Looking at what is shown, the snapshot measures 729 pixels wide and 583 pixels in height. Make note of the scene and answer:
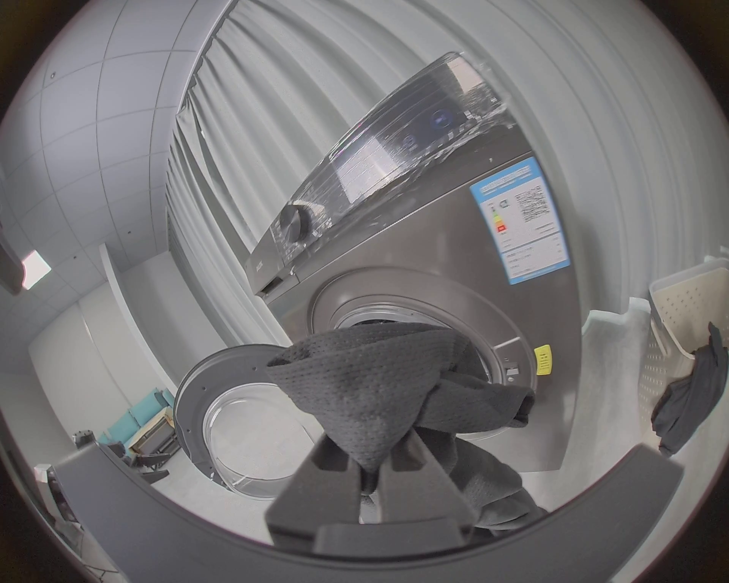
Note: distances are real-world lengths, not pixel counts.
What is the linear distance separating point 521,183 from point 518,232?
46 millimetres

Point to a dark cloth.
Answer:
[687,398]

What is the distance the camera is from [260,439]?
0.327 metres

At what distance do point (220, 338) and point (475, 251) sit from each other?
4480 mm

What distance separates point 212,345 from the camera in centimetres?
321.3

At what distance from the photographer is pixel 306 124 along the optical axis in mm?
727

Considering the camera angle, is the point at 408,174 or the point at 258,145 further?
the point at 258,145

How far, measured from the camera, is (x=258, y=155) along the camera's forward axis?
91.3 cm

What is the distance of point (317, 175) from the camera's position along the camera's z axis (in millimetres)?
237

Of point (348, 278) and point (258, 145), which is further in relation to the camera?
point (258, 145)

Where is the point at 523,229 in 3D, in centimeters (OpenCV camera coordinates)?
(14.8, -5.7, 15.1)

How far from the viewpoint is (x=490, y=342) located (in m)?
0.232

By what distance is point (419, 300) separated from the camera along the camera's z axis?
26.2 centimetres

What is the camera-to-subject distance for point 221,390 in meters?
0.348

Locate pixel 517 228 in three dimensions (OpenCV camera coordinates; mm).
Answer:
(143, -59, 154)

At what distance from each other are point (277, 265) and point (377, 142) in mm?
279

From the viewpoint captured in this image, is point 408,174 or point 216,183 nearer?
point 408,174
